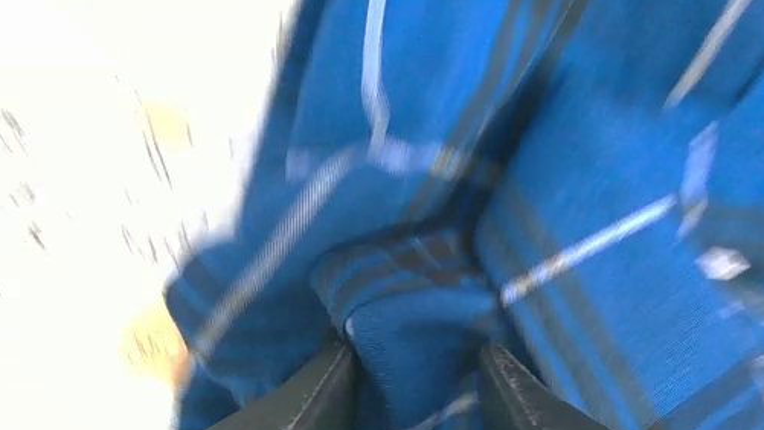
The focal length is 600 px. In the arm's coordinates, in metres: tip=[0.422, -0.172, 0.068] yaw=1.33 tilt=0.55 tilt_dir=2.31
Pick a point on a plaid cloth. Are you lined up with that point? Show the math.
Plaid cloth: at (598, 142)
Going straight down, the gripper lands at: (417, 356)
Error right in the image ~ 0.057 m
Error up in the image ~ 0.046 m
Image right, in the arm's axes = (cos(yaw), sin(yaw)) = (cos(1.33), sin(1.33)) = (0.238, 0.971)
Image up, in the arm's axes = (-sin(yaw), cos(yaw)) = (-0.971, 0.238)
Move = error right * image right + error up * image up = 0.057 * (0.238, 0.971) + 0.046 * (-0.971, 0.238) = (-0.031, 0.066) m
Goal = tip + move = (0.422, -0.172) + (-0.031, 0.066) = (0.391, -0.106) m
Length of the move = sqrt((-0.031)**2 + 0.066**2) = 0.073 m
Lined up (within 0.02 m)? 0.073 >= 0.02, so no
